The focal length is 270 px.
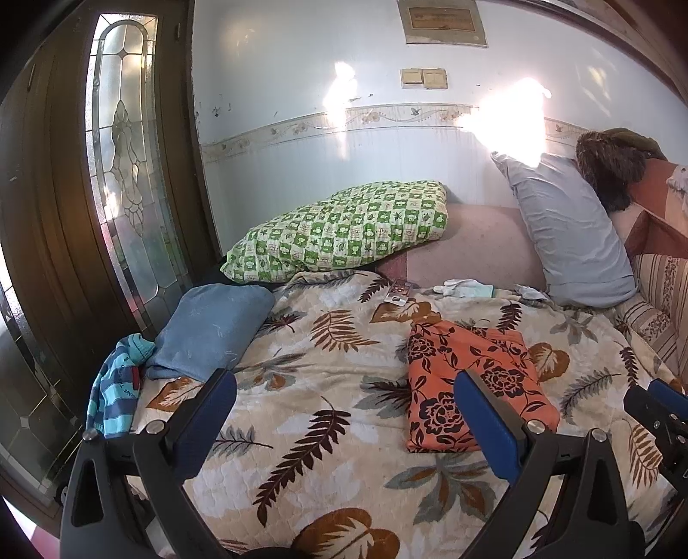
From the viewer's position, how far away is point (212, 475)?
29.5 cm

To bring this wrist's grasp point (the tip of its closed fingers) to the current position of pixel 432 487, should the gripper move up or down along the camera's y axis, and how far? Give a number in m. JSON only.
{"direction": "down", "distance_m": 0.221}

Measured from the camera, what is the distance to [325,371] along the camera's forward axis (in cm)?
49.2

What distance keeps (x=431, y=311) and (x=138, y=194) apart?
3.717ft

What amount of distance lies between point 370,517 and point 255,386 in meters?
0.315

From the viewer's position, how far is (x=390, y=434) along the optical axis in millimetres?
360

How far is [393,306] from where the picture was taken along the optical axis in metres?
0.671

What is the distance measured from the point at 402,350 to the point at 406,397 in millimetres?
129

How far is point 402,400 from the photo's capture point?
1.366 feet

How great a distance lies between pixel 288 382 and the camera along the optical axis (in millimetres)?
471

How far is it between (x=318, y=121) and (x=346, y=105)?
0.133 meters

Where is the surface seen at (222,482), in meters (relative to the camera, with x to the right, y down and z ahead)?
(-0.178, 0.274, 0.287)

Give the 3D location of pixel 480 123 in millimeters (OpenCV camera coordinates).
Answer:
(504, -636, 721)

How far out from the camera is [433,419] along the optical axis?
32.1cm

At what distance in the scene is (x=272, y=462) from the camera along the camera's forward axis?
32.3 centimetres

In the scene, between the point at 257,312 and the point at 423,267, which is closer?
the point at 257,312

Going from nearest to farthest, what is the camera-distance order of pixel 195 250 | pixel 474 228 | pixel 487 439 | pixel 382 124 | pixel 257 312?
pixel 487 439
pixel 257 312
pixel 474 228
pixel 382 124
pixel 195 250

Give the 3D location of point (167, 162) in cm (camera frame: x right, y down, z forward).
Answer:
(-76.3, -58.2, 84.9)

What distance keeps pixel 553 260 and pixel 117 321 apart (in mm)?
1432

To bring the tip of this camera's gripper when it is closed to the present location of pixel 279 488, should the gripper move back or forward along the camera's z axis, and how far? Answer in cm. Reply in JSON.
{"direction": "forward", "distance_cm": 15.4}

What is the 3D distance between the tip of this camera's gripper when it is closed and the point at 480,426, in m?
0.073

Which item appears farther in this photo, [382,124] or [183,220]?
[183,220]

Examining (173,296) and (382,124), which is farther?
(173,296)

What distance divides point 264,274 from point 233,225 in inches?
28.09

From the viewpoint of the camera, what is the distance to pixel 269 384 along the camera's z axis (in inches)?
18.37

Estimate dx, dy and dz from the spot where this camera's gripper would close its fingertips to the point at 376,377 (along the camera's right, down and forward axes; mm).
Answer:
(61, 117, 342)

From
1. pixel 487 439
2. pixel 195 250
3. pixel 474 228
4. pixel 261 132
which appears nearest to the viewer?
pixel 487 439
